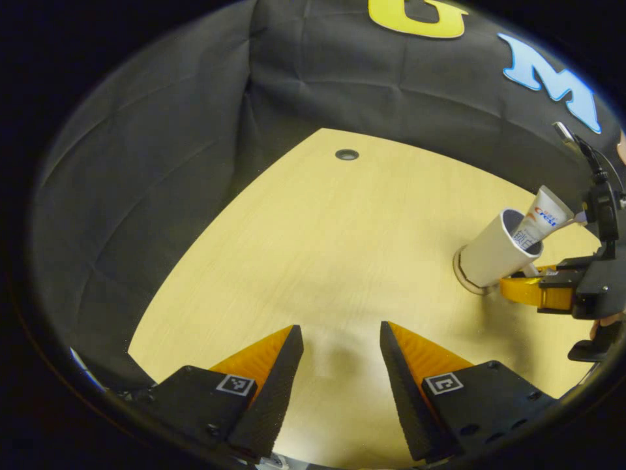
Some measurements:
distance from camera to the spot at (417,284)?
25.2 centimetres.
Is the spot at (408,278) located more distant from the camera compared to the spot at (476,214)?
No.
Give me the range from the camera to the spot at (355,91).
46.0 centimetres.
How far from the camera would you say the spot at (425,141) is?
49.4 centimetres.
What's the spatial distance between the spot at (342,326) and the spot at (425,141)?
59.1 centimetres.
Find the depth of the spot at (387,297).
24.7 centimetres.
